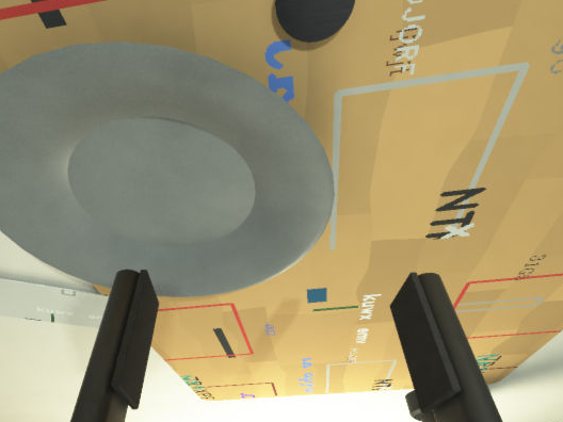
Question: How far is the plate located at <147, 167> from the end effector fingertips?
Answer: Approximately 2.8 inches.

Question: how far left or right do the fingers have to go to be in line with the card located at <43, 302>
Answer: My estimate is 5.8 inches left.

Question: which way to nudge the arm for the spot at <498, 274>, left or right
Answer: Right, no doubt.

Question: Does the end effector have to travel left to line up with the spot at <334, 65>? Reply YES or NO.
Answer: NO

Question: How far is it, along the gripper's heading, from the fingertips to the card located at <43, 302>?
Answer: Around 2.0 inches to go.

